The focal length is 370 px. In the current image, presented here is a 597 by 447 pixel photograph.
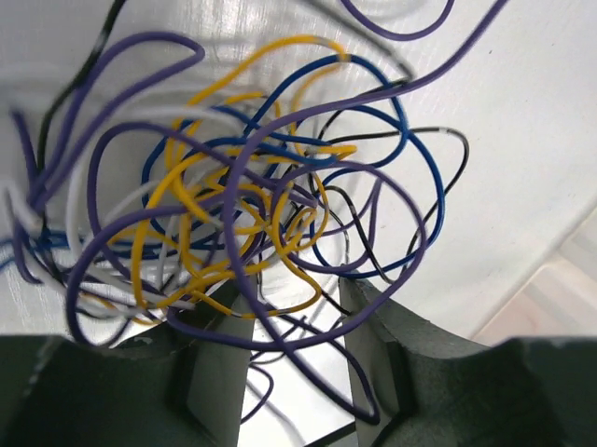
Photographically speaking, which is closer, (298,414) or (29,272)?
(29,272)

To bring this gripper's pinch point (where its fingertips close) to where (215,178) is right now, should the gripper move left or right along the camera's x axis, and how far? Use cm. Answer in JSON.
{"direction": "left", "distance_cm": 2.2}

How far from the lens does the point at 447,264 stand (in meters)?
0.247

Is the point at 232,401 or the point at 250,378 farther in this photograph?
the point at 250,378

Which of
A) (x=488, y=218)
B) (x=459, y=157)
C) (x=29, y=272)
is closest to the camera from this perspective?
(x=29, y=272)

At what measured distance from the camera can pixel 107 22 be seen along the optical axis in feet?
0.239

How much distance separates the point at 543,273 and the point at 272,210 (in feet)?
1.262

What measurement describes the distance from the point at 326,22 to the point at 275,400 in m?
0.237

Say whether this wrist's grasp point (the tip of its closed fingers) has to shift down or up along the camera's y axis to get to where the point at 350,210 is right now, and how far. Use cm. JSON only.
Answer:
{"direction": "up", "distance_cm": 2.5}

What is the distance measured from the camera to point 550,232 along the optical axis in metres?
0.319

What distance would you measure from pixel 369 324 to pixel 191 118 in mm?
67

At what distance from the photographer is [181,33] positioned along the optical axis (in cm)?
8.1

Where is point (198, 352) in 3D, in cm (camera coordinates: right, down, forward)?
(-2.0, 2.4, 7.0)

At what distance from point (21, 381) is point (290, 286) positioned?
0.456 feet

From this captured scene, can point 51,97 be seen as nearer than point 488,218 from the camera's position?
Yes

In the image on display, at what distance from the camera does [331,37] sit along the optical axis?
0.325 feet

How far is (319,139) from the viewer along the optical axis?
0.119 meters

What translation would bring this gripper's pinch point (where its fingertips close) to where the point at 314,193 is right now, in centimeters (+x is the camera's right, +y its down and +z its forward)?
(0.7, -3.0, -2.0)

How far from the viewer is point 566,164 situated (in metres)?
0.238

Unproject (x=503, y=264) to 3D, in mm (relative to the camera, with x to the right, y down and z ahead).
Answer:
(173, 30, 310)

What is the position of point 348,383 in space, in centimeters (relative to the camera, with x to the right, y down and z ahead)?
(4.0, 13.1, 31.0)

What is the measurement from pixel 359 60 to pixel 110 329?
125mm

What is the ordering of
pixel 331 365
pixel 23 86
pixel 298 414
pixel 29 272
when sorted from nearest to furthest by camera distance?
pixel 23 86 → pixel 29 272 → pixel 331 365 → pixel 298 414

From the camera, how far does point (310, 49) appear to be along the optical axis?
0.322ft

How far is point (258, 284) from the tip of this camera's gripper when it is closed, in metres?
0.018

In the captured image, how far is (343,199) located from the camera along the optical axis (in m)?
0.145

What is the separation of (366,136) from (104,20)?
0.277 feet
